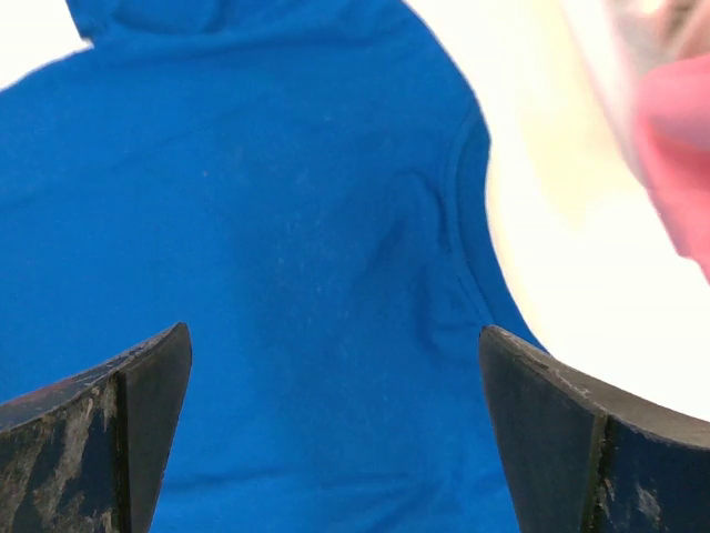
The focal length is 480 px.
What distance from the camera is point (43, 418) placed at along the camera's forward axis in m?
0.077

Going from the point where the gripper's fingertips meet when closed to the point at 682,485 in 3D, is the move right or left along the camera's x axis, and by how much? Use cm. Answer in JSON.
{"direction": "right", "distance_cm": 4.9}

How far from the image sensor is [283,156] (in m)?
0.325

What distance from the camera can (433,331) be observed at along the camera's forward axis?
0.942 ft

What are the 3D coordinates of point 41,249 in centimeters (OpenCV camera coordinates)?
(-25.9, -1.4, 38.9)

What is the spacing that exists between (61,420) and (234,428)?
262mm

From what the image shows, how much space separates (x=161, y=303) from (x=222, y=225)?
0.246 feet

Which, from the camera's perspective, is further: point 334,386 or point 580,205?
point 334,386

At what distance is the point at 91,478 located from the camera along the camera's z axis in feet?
0.288

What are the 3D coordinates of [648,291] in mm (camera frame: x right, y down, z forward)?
(155, 13, 254)

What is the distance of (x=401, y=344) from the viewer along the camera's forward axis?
0.293 metres

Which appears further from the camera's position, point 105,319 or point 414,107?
point 105,319

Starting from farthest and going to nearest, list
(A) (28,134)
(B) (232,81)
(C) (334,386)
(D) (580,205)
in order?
1. (A) (28,134)
2. (B) (232,81)
3. (C) (334,386)
4. (D) (580,205)

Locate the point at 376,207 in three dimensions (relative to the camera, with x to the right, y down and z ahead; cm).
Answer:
(1.3, -3.7, 30.2)

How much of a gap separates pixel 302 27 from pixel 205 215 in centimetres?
14.7

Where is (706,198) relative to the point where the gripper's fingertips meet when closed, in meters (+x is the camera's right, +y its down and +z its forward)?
(0.118, -0.043, 0.004)

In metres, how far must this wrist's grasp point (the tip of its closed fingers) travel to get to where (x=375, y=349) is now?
0.153

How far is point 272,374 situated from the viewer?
0.318 meters

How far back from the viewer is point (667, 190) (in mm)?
160

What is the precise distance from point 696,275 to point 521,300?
87mm

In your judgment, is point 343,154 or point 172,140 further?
point 172,140

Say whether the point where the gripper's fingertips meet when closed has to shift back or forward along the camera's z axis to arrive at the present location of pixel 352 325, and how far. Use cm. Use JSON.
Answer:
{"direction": "forward", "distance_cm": 15.4}

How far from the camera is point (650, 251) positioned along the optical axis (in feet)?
0.838

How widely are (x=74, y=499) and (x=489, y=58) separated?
0.971 feet

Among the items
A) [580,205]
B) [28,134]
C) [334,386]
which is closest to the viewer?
[580,205]

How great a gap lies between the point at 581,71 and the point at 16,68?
0.454 m

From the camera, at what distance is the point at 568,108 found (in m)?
0.273
